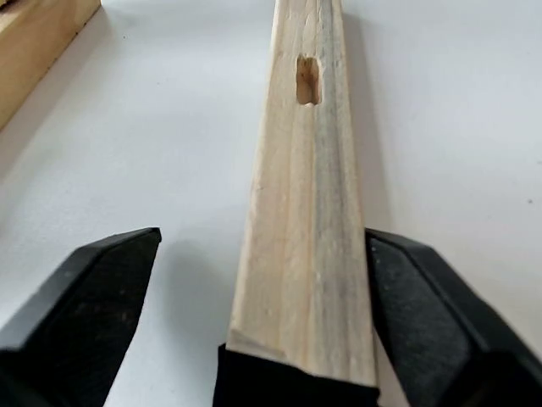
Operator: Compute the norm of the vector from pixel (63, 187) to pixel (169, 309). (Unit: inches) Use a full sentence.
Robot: The straight-line distance between pixel (63, 187) and pixel (169, 309) is 3.1 in.
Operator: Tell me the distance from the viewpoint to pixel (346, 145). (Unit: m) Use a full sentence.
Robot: Pixel (346, 145) is at a depth of 0.090 m.
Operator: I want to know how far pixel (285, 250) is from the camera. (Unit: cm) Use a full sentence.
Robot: Pixel (285, 250) lies at roughly 7.5 cm from the camera.
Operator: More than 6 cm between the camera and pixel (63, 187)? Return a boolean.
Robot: True
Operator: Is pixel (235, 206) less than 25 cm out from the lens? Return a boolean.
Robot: True
